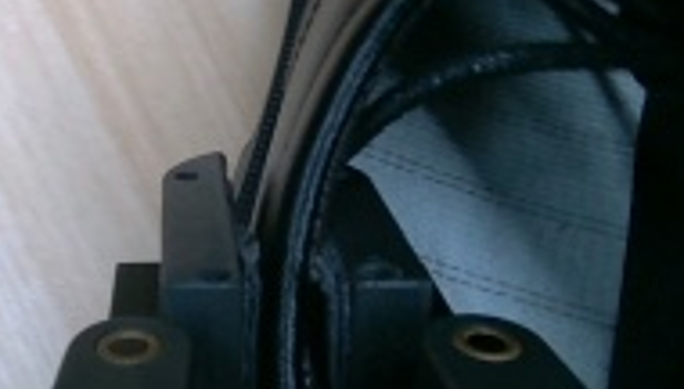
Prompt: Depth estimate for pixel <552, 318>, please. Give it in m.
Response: The depth of pixel <552, 318> is 0.186 m.

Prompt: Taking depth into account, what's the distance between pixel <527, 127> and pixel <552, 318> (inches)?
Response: The distance of pixel <527, 127> from pixel <552, 318> is about 1.7 in.

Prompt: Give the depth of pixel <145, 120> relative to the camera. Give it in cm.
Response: Pixel <145, 120> appears at a camera distance of 16.4 cm.

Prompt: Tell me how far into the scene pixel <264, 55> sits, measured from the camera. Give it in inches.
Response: Seen from the camera, pixel <264, 55> lies at a depth of 6.6 in.

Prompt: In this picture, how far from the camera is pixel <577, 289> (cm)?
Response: Relative to the camera, pixel <577, 289> sits at a depth of 18.7 cm.

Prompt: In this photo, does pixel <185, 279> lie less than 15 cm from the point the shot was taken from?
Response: Yes.

